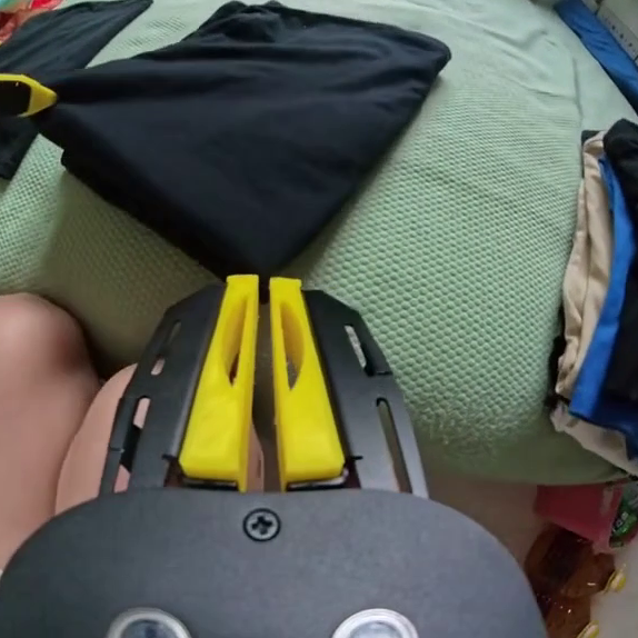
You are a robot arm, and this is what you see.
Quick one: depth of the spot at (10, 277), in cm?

20.6 cm

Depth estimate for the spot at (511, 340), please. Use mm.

246 mm

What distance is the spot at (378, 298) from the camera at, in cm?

23.6 cm

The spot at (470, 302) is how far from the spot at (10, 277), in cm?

43.3 cm

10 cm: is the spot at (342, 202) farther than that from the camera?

yes

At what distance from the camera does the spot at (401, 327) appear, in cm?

23.5 cm

